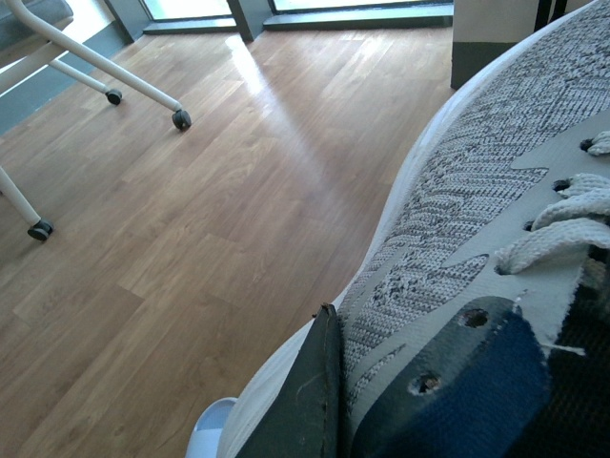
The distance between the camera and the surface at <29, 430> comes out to 0.678 m.
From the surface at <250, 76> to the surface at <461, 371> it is 1.446 m.
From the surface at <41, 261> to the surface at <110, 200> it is 0.235 m.
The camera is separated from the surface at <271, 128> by 1.082 m.
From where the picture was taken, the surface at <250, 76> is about 1.361 m away.
